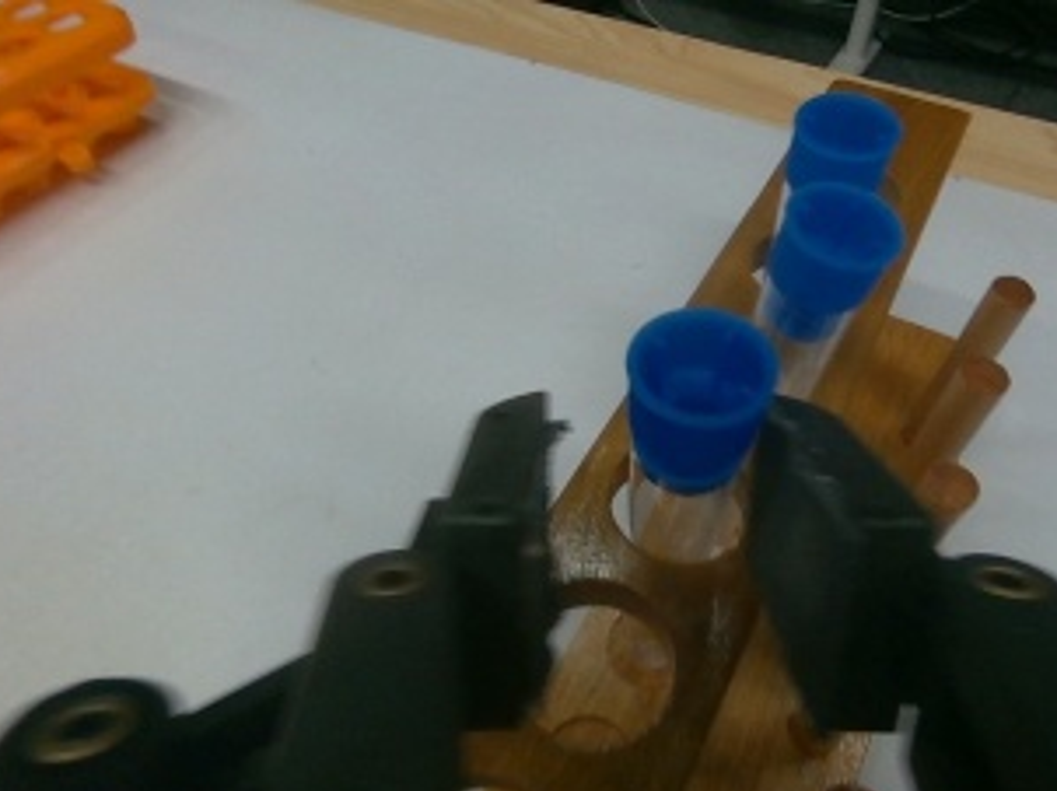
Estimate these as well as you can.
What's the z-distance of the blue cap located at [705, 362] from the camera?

about 3.1 inches

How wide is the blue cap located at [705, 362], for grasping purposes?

about 0.5 inches

